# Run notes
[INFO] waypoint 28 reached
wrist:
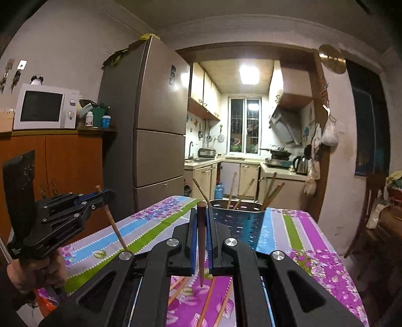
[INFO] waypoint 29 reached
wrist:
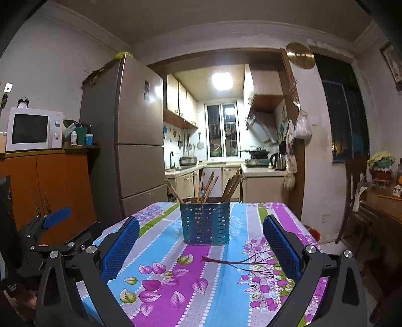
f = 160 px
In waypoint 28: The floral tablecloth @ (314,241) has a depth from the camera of 15.2 in.
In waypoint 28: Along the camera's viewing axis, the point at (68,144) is 24.3 in out.
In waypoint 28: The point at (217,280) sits 11.1 in from the camera.
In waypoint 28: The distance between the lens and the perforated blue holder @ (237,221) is 14.1 in.
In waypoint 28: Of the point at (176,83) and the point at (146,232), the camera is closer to the point at (146,232).
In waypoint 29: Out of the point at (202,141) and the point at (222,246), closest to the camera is the point at (222,246).
